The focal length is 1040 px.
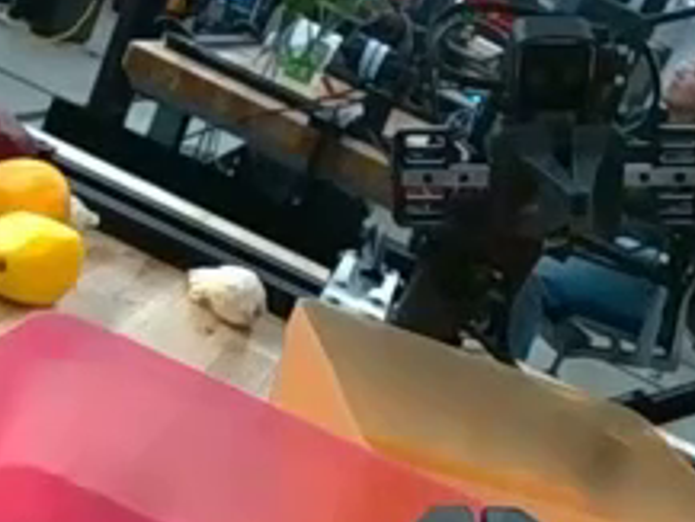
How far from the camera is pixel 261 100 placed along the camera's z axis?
1817mm

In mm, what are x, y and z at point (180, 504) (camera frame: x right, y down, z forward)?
(-71, 104, 438)

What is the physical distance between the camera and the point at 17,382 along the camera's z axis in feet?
1.392

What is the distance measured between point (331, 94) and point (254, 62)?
0.200m

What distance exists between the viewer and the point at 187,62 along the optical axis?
6.105 feet

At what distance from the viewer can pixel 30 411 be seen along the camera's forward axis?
0.432 meters

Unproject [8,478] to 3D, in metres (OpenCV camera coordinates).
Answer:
(-0.139, 0.089, 0.422)

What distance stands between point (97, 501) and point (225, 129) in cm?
142.6

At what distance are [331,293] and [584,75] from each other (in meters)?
0.281

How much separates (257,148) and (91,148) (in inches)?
11.03

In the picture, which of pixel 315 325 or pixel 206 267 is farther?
pixel 206 267

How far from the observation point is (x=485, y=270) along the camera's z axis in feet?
2.430

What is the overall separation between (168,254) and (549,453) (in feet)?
1.028

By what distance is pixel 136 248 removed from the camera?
2.534ft

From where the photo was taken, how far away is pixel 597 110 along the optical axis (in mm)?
598

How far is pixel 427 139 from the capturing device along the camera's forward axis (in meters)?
0.600

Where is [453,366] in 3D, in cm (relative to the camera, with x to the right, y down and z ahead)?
(6.6, 6.7, 64.4)

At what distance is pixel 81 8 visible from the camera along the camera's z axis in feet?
19.115

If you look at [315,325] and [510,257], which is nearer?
[315,325]

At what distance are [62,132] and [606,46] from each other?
136.7 centimetres
